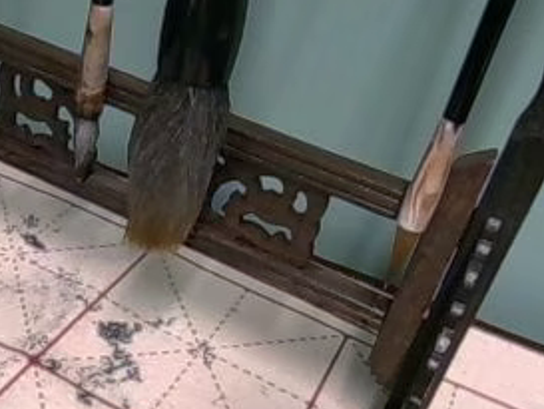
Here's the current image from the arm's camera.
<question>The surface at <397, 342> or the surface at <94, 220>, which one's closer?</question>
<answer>the surface at <397, 342></answer>
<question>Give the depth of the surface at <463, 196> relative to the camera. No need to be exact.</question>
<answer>10 inches</answer>
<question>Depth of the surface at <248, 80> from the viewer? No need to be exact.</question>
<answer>15 inches</answer>
